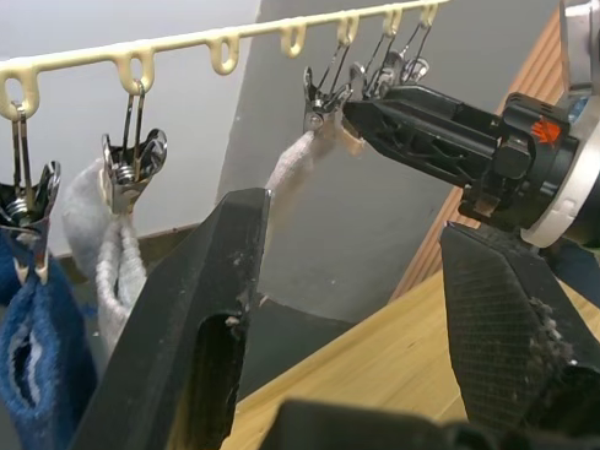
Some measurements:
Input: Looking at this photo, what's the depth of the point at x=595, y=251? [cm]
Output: Roughly 22.4 centimetres
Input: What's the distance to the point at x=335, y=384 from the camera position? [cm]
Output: Roughly 42.6 centimetres
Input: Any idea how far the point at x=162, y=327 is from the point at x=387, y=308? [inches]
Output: Roughly 18.6 inches
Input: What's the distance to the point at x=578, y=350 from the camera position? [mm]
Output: Roughly 63 millimetres
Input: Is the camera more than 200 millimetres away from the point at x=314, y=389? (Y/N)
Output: Y
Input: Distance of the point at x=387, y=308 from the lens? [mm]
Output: Roughly 519 millimetres
